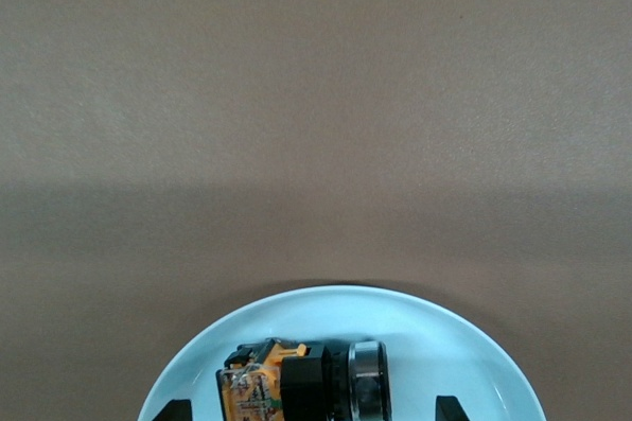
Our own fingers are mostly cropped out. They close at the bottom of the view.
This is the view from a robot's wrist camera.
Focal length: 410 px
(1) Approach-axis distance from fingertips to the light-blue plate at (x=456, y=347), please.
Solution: About 1.7cm.
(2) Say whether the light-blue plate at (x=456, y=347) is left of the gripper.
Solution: No.
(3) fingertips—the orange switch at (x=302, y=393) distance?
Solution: 1.4cm away.
